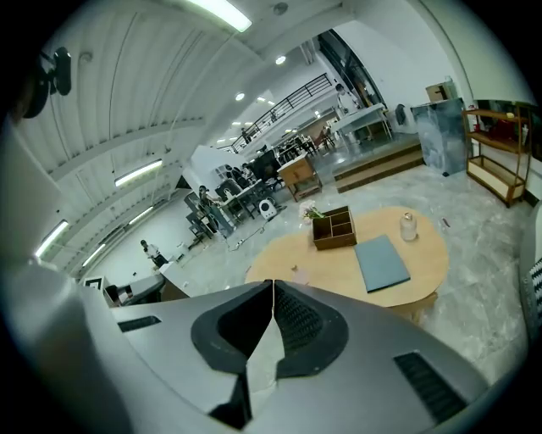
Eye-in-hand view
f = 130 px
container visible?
Yes.
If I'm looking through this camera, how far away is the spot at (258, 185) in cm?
The spot at (258, 185) sits about 288 centimeters away.
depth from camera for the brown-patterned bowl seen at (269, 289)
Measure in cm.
There isn't a brown-patterned bowl in this view.
